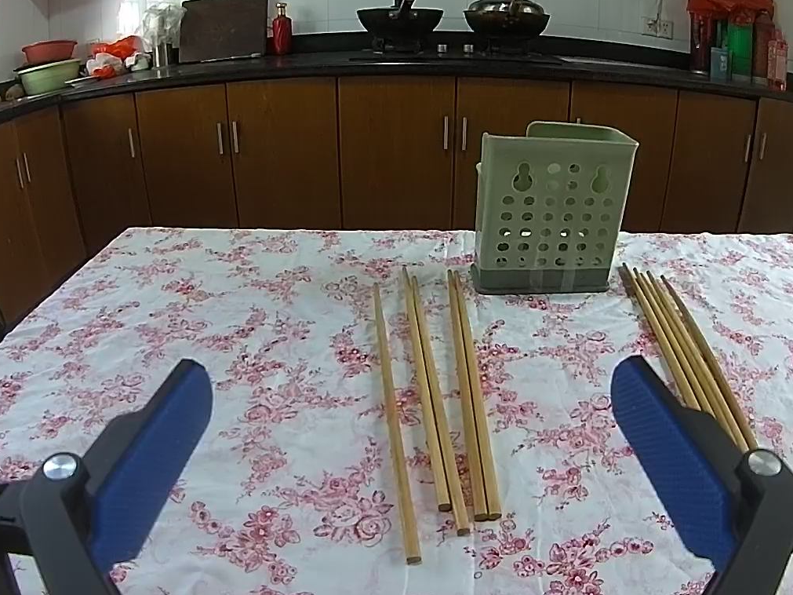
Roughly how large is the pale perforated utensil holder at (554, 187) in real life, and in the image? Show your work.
True size ≈ 15.7 cm
Edge pixels: (548, 292), (560, 122)
Size in the image = sqrt((560 - 548)^2 + (292 - 122)^2) = 170 px
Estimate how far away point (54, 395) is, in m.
0.265
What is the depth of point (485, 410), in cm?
29.1
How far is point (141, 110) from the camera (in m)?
1.500
